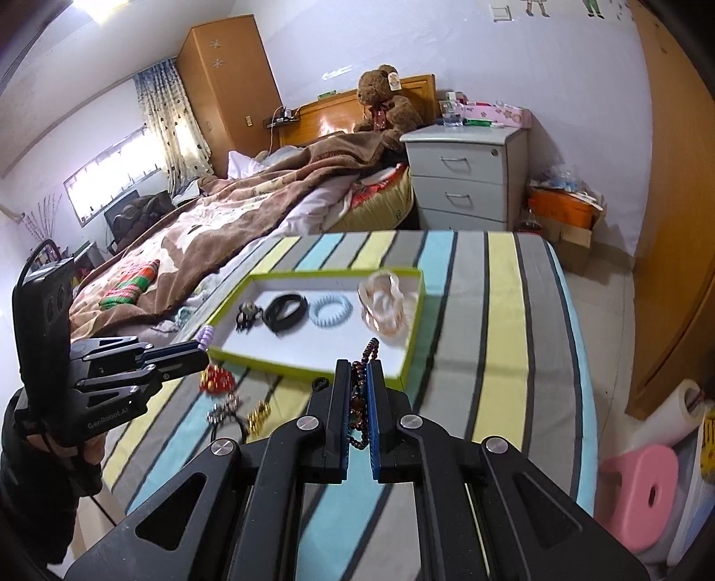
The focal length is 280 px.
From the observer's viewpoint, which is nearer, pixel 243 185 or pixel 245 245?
pixel 245 245

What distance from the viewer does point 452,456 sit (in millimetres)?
62

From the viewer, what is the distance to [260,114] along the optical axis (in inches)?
70.85

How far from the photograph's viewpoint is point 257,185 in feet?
4.10

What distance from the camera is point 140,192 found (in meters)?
1.91

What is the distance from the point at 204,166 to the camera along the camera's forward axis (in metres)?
2.25

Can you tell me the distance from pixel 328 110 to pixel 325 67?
1.157 feet

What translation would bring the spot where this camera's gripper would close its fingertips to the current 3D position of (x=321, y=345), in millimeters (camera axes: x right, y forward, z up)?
(-41, 188, -17)

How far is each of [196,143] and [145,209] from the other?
2.739 feet

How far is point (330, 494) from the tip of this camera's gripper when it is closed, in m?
0.14

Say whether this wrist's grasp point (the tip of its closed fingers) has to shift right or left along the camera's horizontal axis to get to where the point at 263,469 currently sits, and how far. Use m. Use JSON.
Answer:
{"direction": "left", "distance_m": 0.025}

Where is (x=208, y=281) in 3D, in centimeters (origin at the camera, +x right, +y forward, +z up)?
(-38.6, 65.1, 5.0)

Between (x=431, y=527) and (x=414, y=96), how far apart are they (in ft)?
4.91

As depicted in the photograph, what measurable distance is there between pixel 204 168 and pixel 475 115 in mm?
2515

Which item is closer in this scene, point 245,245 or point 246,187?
point 245,245

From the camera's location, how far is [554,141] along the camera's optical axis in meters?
0.82

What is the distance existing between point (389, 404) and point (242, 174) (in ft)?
6.71

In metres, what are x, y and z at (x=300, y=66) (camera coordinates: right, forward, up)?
(-0.414, 1.478, 1.756)

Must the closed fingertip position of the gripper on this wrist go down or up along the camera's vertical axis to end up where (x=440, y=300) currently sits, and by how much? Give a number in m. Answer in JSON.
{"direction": "up", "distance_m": 0.036}

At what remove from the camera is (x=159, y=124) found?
5.657 feet

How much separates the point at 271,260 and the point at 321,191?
468mm

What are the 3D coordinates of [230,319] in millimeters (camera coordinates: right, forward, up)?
(-192, 391, -29)

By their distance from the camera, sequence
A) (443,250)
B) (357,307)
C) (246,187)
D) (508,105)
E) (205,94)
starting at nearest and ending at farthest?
(357,307), (443,250), (508,105), (246,187), (205,94)

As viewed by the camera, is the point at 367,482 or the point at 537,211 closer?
the point at 367,482

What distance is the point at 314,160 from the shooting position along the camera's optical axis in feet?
3.80

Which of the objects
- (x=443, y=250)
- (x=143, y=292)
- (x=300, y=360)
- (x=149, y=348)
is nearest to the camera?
(x=149, y=348)

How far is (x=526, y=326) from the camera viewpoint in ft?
0.86
